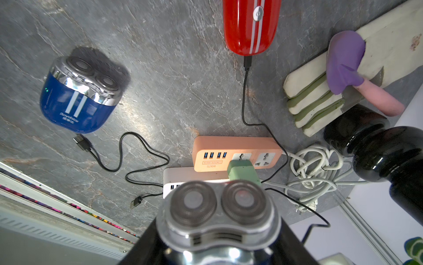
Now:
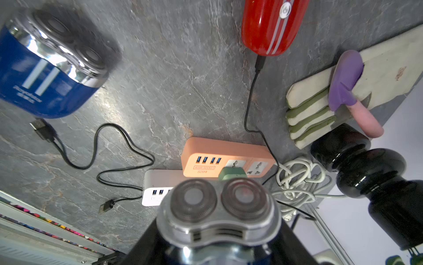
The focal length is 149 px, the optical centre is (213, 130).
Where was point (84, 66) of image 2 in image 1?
[103, 91]
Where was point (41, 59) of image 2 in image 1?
[74, 91]
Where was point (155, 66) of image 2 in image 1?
[158, 80]
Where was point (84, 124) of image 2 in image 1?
[110, 135]
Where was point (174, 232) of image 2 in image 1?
moved
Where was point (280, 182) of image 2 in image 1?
[296, 172]
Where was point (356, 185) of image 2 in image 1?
[374, 167]
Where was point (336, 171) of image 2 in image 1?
[352, 155]
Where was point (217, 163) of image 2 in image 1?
[223, 157]
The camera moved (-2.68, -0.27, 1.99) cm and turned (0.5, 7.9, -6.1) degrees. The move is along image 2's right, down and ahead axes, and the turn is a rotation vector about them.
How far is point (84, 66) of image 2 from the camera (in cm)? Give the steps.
Match in image 1: (103, 91)
Lens distortion: small
Without the rotation = (103, 91) rotated by (-0.5, -7.9, 6.1) degrees = (73, 74)
Shift in x = 73 - 84 = -11 px
Pixels from centre = 73 - 213 = -140 px
Depth = (focal length * move right - pixels from centre * move ahead) / shift = (149 * (-2.68) - (-140) * 1.99) / (-11) = (-399.32 - (-278.6)) / (-11) = -120.72 / (-11) = 11.0 cm
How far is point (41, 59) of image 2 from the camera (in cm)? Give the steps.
Match in image 1: (74, 91)
Lens distortion: small, but non-square pixels can throw off triangulation
Depth ~ 9.9 cm
